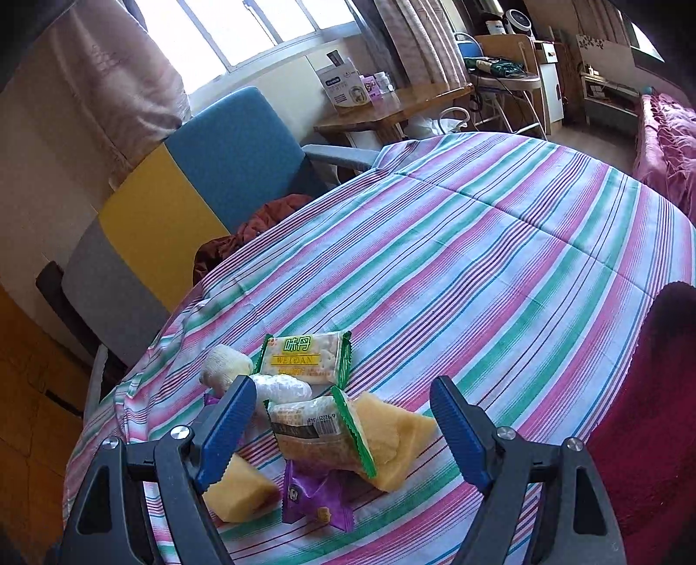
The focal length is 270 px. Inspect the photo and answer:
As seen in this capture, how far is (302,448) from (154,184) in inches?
37.15

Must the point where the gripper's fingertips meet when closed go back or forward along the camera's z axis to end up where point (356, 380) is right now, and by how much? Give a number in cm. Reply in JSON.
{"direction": "forward", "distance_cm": 10.6}

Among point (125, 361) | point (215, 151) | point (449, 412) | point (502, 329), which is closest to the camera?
point (449, 412)

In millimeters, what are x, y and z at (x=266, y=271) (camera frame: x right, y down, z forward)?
(-120, -51, 409)

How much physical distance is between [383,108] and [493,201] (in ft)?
2.353

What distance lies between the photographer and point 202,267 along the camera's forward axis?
23.78 inches

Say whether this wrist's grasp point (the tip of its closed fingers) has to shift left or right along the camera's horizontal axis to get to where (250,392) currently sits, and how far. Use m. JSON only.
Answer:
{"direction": "left", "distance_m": 0.043}

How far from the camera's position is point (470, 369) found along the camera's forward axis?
0.634 feet

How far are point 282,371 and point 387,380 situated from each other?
0.105m

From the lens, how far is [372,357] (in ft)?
0.800

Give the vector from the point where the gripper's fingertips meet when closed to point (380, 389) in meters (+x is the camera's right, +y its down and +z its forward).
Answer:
(0.032, 0.037, 0.090)

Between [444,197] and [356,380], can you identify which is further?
[444,197]

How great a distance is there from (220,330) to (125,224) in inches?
28.88

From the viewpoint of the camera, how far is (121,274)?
73.1 cm

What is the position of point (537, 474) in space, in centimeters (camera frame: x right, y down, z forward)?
(6.1, 5.4, 5.4)

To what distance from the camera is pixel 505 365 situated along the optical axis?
0.588 ft

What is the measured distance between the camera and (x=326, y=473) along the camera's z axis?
0.528 ft

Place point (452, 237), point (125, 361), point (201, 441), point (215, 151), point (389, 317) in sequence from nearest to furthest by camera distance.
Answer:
1. point (201, 441)
2. point (389, 317)
3. point (452, 237)
4. point (215, 151)
5. point (125, 361)

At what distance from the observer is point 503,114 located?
1017 millimetres

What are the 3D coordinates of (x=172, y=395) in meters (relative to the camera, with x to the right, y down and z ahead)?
(-0.259, 0.140, 0.331)

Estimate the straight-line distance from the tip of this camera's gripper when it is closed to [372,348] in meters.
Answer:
0.123

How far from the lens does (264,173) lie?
2.618ft

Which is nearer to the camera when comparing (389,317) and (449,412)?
(449,412)

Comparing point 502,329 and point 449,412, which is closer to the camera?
point 449,412

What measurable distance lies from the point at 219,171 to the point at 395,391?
33.99 inches

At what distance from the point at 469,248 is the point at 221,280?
0.379 metres

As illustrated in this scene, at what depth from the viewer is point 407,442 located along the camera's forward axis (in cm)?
15.0
